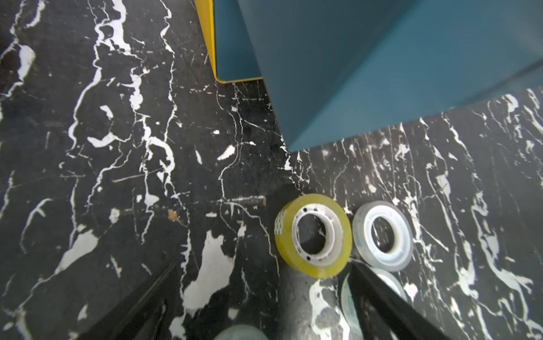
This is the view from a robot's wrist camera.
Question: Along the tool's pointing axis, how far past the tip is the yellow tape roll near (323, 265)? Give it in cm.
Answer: 1.6 cm

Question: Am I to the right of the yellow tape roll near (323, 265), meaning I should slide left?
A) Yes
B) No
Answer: B) No

